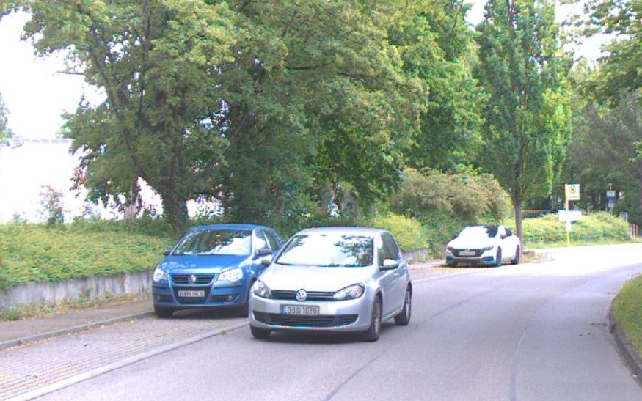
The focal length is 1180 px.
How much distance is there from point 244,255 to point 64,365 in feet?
23.3

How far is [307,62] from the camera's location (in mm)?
28982

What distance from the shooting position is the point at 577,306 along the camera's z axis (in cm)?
2280

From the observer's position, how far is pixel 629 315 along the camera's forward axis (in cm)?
1741

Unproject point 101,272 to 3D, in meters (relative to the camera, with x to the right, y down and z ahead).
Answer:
(-3.96, 1.24, 21.76)

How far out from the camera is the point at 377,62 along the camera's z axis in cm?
2849

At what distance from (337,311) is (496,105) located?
31.9 m

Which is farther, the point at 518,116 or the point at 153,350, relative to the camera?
the point at 518,116

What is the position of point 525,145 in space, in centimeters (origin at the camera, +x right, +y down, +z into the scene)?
(825, -213, 4729)

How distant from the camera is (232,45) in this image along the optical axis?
2384 centimetres

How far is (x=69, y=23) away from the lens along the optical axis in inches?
991

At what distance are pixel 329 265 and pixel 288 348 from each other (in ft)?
6.87

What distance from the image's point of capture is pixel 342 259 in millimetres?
19166

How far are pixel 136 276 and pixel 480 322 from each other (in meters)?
7.56

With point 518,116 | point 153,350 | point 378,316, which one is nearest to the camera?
point 153,350

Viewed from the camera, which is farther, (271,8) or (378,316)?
(271,8)

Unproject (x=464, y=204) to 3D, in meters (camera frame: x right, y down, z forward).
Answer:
(6.14, 0.14, 50.26)

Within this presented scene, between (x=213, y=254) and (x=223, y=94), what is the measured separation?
894cm

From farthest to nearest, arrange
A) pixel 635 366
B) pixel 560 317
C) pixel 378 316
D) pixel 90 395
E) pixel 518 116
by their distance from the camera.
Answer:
pixel 518 116 > pixel 560 317 > pixel 378 316 > pixel 635 366 > pixel 90 395

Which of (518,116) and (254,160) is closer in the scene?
(254,160)

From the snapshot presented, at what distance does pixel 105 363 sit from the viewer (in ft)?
42.7

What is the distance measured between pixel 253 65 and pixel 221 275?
11.1 metres

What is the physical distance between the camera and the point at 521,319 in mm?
19616
